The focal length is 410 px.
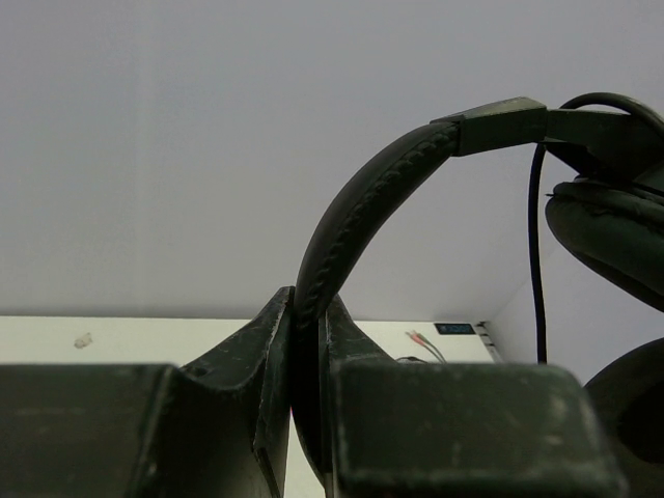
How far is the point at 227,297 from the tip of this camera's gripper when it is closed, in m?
0.648

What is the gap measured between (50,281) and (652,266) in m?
0.761

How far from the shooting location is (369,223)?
110mm

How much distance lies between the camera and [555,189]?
0.128 meters

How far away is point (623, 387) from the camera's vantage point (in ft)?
0.514

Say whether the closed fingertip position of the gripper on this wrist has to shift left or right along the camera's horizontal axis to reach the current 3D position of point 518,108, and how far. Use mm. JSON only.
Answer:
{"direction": "right", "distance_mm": 58}

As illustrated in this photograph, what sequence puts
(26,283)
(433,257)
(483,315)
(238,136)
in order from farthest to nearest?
(483,315) → (433,257) → (26,283) → (238,136)

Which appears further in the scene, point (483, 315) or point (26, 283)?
point (483, 315)

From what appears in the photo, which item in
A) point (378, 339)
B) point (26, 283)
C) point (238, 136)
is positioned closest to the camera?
point (238, 136)

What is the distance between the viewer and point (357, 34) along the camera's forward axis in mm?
500

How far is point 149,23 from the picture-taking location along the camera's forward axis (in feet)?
1.463

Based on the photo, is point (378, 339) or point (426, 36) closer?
point (426, 36)

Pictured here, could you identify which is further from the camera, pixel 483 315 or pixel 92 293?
pixel 483 315

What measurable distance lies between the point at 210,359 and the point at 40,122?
21.44 inches

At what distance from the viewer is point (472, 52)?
544 mm

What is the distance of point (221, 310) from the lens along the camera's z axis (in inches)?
31.14

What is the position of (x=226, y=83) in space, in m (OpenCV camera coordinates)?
(-0.122, -0.212, 0.508)

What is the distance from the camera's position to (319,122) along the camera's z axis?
56.9 centimetres

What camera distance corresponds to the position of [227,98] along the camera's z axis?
0.520 m

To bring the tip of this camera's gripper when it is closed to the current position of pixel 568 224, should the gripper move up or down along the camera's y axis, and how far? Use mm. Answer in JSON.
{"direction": "up", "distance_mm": 25}

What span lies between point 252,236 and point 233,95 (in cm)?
23.7

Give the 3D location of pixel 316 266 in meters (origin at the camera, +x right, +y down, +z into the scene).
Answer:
(-0.002, 0.004, 0.112)

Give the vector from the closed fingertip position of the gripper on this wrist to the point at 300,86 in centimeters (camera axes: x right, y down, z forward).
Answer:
(-2.6, -23.3, 38.0)

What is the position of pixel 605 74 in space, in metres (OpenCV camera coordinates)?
(0.426, -0.271, 0.610)

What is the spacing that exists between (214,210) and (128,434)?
625mm

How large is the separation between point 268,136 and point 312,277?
1.608 ft

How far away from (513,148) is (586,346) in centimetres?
43.0
